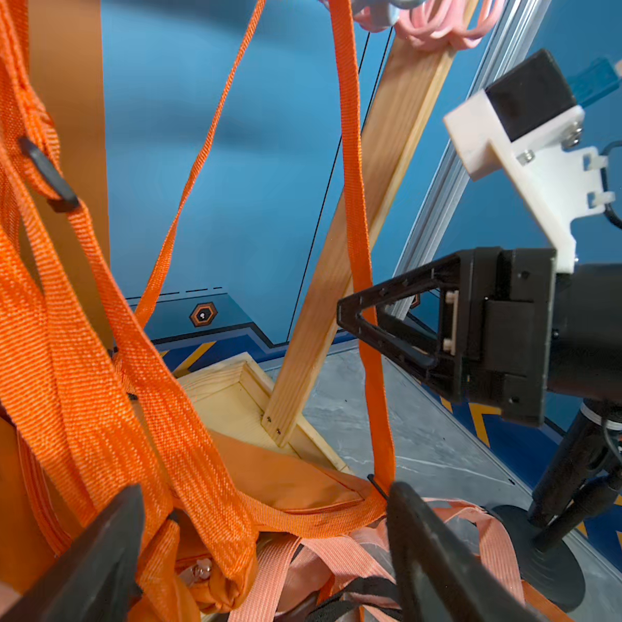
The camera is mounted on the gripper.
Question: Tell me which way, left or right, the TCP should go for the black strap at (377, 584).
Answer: Right, no doubt.

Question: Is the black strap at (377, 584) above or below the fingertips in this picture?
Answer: In the picture, the black strap at (377, 584) is below the fingertips.

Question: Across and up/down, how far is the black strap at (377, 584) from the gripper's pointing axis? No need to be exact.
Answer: Shift 0.11 m right and 0.29 m down.

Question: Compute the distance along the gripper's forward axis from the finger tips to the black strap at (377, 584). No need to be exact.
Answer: 0.12 m more.

